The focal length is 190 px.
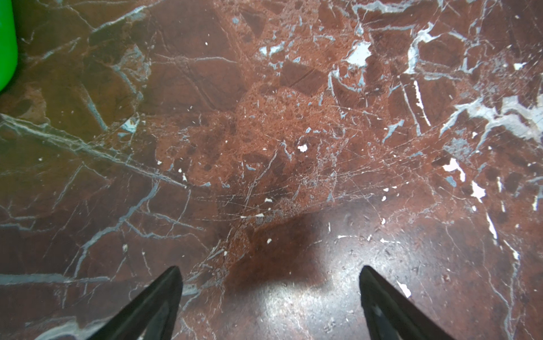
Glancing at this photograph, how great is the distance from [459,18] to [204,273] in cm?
25.5

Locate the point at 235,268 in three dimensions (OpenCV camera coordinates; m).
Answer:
(-0.024, 0.063, 0.130)

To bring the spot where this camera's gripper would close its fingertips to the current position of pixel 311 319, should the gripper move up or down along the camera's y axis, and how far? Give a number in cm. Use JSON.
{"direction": "down", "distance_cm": 4.3}

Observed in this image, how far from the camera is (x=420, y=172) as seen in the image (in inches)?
5.34

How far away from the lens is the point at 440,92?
0.14 m

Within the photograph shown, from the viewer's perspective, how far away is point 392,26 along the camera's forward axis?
0.14m

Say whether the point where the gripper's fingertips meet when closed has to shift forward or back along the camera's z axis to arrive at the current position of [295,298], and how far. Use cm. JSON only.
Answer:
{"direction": "forward", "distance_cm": 3.5}

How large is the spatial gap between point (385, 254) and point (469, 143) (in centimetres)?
9.7

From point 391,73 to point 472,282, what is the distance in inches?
5.78

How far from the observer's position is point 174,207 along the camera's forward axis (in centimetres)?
13.2

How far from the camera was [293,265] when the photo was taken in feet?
0.43

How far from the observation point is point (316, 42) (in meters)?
0.14

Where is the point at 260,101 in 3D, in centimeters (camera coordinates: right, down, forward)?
(-0.7, -4.6, 13.8)

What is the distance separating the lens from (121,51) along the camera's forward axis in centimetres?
14.0

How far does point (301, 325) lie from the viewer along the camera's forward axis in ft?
0.42

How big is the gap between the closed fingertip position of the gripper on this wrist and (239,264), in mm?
43

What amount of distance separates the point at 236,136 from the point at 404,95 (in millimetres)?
125

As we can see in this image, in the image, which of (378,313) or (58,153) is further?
(58,153)

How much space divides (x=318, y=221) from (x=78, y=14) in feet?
0.74

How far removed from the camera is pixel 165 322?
0.08 metres

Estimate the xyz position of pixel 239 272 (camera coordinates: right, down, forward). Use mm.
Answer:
(-21, 66, 130)

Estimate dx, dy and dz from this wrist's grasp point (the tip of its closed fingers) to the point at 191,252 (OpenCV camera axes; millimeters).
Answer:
(-53, 2, 36)

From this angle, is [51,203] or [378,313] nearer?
[378,313]

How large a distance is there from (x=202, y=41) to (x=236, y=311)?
179 mm
